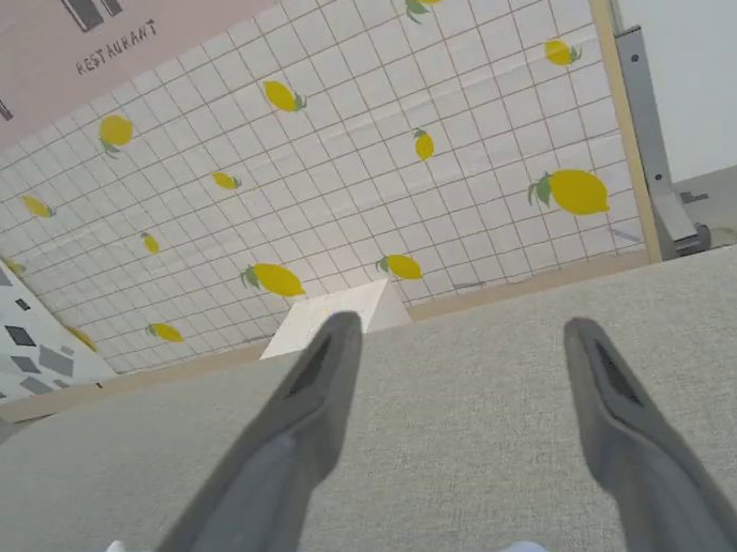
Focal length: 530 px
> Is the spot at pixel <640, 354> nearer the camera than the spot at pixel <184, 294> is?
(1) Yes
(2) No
1
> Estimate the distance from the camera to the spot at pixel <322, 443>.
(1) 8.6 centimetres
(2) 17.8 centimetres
1
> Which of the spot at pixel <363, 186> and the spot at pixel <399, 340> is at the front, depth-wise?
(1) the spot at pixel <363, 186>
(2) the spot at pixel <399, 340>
2
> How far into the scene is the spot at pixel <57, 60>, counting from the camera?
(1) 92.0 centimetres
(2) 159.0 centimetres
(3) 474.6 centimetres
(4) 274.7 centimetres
1
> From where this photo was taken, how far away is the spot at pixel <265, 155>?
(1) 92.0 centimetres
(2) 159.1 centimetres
1
